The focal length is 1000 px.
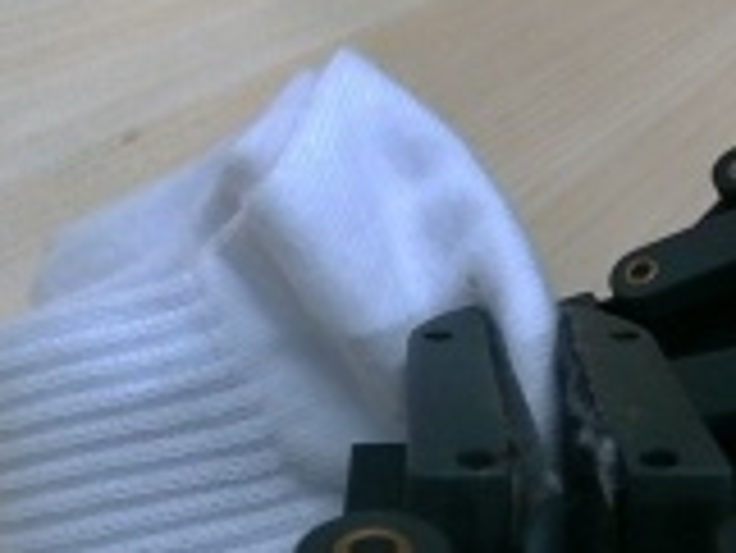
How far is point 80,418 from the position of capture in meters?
0.102

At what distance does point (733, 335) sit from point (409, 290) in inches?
2.26

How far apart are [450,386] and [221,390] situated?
28 mm

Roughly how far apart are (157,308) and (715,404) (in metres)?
0.066

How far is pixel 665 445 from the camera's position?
0.077 metres

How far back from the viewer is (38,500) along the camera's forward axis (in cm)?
10.2

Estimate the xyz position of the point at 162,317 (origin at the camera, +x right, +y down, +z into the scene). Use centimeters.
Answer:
(-2.1, 0.4, 10.4)

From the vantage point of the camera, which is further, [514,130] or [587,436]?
[514,130]

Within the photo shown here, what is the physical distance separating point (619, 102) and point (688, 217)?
0.114 ft

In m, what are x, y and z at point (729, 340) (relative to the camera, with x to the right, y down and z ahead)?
(0.052, 0.009, 0.139)

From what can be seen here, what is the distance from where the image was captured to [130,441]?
102 mm

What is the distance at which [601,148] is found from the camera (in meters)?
0.241

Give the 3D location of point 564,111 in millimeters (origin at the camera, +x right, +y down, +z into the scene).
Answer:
(48, -40, 241)

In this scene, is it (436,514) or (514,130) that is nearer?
(436,514)

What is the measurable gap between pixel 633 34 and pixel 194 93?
135 millimetres

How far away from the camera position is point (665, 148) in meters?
0.253

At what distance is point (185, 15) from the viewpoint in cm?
20.2

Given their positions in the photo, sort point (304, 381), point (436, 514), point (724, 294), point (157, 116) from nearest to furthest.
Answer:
point (436, 514) → point (304, 381) → point (724, 294) → point (157, 116)

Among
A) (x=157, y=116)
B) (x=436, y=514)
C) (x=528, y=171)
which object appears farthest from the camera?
(x=528, y=171)

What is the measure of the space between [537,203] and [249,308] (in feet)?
0.417

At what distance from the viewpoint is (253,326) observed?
0.106 meters

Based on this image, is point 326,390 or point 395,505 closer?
point 395,505

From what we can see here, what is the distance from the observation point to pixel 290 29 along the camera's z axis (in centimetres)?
21.3
